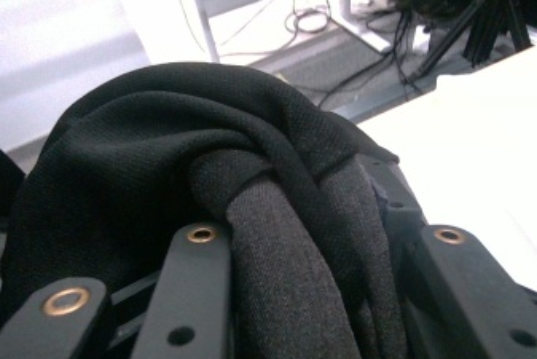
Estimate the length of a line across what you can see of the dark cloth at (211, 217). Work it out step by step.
Physical size ~ 9.4 cm
Edges: (27, 179), (387, 254)
Size in pixels = sqrt((387 - 27)**2 + (254 - 179)**2) = 368 px
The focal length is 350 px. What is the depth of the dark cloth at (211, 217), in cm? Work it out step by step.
Distance from the camera = focal length * physical size / size in pixels = 350 * 9.4 / 368 = 8.9 cm
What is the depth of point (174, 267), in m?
0.066
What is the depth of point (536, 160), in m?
0.394
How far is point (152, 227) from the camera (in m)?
0.089
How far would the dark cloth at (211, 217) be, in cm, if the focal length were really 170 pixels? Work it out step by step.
Distance from the camera = focal length * physical size / size in pixels = 170 * 9.4 / 368 = 4.3 cm
